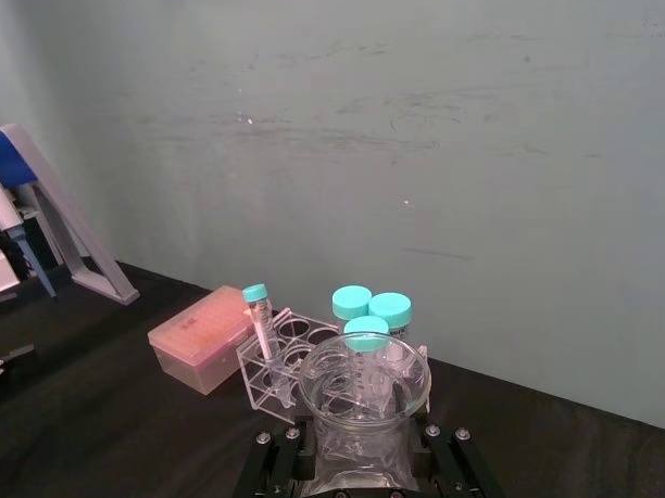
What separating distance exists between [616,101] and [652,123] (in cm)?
4.5

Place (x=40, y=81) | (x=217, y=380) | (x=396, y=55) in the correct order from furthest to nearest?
1. (x=40, y=81)
2. (x=396, y=55)
3. (x=217, y=380)

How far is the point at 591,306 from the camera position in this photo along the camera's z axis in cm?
61.9

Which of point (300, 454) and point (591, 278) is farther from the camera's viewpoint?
point (591, 278)

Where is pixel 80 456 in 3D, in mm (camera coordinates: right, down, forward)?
(-240, 198, 403)

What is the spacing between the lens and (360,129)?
27.55 inches

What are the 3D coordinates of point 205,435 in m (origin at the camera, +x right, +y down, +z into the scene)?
(-0.120, 0.178, 0.405)

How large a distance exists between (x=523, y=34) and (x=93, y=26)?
929 millimetres

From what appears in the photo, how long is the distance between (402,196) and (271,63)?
1.071ft

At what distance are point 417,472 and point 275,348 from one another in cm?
28.5

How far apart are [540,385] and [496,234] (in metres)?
0.285

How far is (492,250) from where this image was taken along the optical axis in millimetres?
666

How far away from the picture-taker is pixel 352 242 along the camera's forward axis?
0.819 meters

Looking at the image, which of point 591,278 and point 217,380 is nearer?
point 217,380

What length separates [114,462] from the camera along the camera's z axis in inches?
15.40

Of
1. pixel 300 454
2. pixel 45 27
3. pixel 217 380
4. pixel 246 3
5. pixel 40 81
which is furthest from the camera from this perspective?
pixel 40 81

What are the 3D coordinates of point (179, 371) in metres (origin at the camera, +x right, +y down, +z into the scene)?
(-0.165, 0.133, 0.460)

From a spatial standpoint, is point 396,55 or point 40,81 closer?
point 396,55

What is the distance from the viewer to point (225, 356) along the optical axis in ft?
1.497

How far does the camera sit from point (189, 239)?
113.9cm

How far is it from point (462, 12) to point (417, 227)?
32.3cm

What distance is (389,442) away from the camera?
0.431 ft

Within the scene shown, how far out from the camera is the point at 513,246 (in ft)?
2.113
